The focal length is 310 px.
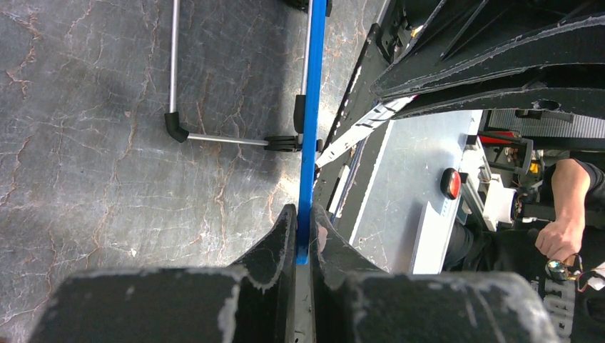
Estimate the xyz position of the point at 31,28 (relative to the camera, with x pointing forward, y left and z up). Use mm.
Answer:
(181, 164, 85)

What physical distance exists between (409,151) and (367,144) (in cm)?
15.3

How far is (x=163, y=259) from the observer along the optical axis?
25.6cm

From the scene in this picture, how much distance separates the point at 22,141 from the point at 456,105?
250 millimetres

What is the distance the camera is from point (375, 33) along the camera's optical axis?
44.6cm

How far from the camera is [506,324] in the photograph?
0.033 meters

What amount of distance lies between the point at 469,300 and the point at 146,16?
269 mm

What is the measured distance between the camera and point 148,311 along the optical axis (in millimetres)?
33

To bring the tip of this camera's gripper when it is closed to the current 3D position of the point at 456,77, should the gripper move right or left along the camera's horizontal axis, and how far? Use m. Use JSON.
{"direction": "right", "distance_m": 0.073}

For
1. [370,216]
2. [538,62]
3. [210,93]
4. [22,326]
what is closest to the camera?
[538,62]

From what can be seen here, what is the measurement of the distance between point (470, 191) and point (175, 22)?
32.47 inches

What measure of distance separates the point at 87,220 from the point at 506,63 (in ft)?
0.870

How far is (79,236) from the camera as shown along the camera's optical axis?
0.692 feet

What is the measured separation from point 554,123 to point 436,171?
400.6 cm

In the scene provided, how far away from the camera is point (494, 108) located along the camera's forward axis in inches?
6.13

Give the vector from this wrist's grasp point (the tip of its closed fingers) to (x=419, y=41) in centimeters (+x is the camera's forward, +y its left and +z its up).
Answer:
(1.7, -6.3, 9.0)

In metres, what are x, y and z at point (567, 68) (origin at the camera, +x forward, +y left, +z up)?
(0.130, -0.111, 0.044)

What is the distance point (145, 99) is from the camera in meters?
0.232

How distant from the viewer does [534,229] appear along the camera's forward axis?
97.2 centimetres

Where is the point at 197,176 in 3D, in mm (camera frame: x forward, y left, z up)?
(271, 96, -4)

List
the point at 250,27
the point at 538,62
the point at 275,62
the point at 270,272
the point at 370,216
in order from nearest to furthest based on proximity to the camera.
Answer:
the point at 270,272 → the point at 538,62 → the point at 250,27 → the point at 275,62 → the point at 370,216

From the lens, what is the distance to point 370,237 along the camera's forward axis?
1.651ft

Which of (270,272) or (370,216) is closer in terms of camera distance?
(270,272)

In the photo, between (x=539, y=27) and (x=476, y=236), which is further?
(x=476, y=236)

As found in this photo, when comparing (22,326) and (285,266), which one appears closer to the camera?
(285,266)

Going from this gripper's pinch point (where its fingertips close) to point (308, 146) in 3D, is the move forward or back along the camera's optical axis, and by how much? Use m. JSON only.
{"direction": "back", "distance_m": 0.018}

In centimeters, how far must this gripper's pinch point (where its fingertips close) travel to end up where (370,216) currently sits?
36.5
